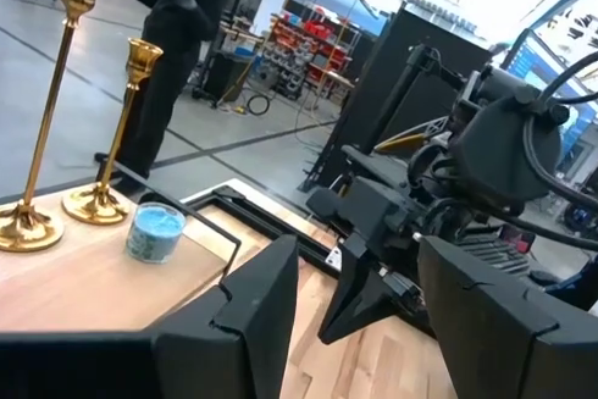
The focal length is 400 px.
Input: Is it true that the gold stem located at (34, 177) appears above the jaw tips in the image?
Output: Yes.
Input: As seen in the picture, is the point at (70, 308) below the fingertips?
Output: Yes.
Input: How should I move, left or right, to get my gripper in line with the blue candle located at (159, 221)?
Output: Left.
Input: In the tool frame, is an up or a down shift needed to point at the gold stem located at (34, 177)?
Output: Down.
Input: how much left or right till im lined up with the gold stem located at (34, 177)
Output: 27.1 centimeters left.
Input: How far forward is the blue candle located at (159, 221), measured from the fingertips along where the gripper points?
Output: Approx. 28.4 centimeters.
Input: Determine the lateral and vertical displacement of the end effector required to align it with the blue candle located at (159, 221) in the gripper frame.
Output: 18.7 centimeters left, then 12.6 centimeters down.
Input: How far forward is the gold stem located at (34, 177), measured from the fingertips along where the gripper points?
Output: Approx. 23.4 centimeters.
